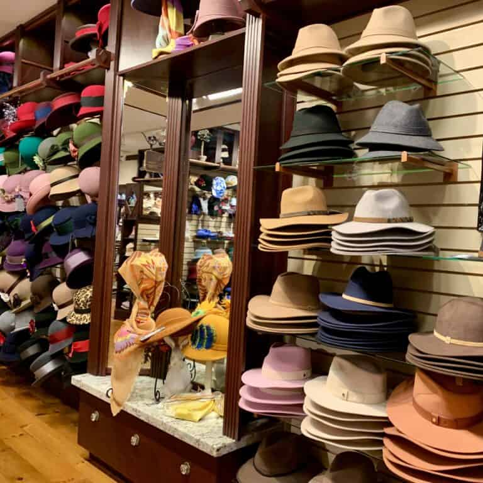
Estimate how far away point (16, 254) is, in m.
4.129
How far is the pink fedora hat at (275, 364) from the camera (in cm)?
211.1
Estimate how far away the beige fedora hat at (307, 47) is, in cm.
203.3
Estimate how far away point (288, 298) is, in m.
2.092
